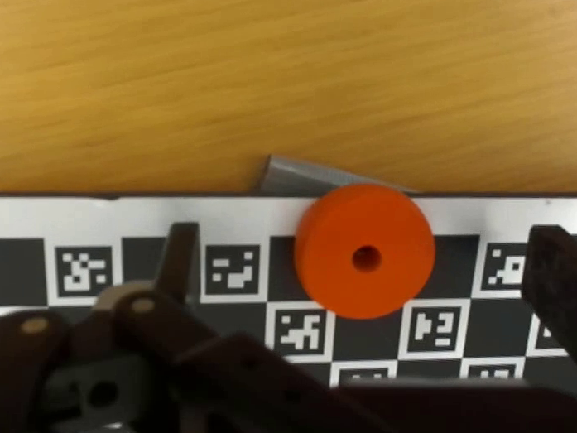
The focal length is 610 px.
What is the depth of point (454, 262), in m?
0.175
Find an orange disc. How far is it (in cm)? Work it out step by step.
Position in the image: (343, 241)
Edges: (294, 252), (435, 252)
Apparent size = 435 − 294 = 141 px
Actual size ≈ 3.8 cm
Depth = focal length × actual size / apparent size = 610 × 3.8 / 141 = 16.4 cm
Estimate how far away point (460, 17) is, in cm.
17.9
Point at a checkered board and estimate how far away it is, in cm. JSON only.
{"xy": [430, 332], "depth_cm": 18.1}
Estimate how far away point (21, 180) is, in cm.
17.8
